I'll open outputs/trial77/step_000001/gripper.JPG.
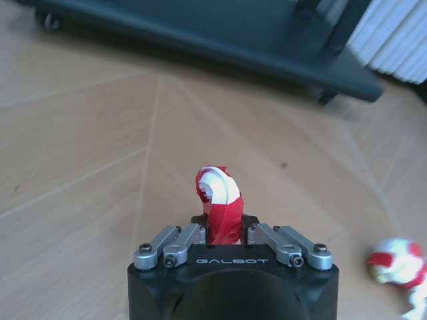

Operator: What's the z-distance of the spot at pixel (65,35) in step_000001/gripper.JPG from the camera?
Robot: around 17.2 inches
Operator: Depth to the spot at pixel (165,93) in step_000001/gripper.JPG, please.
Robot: around 16.9 inches
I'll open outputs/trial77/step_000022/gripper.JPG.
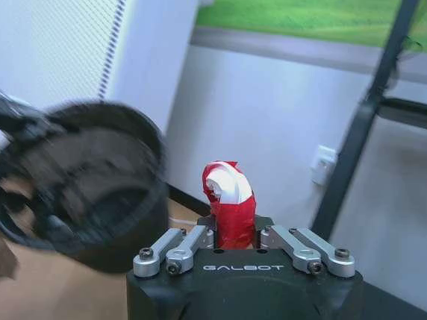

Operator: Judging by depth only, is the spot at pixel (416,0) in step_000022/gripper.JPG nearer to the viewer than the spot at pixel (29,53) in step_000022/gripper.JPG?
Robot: yes
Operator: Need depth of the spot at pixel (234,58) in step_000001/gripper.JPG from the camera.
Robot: around 17.1 inches
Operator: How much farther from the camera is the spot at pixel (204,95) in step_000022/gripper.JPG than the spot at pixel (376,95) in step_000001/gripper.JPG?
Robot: 27.5 inches
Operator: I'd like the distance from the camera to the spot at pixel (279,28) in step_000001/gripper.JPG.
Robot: around 21.8 inches
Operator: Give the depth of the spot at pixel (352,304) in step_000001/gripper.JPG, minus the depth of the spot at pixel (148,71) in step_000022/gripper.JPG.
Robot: -22.6 inches
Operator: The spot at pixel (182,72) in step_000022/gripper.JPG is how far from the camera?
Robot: around 50.8 inches
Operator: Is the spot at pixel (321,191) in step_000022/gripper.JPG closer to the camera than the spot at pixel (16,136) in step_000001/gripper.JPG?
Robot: no
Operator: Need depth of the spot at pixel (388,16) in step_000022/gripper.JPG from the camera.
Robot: around 33.8 inches
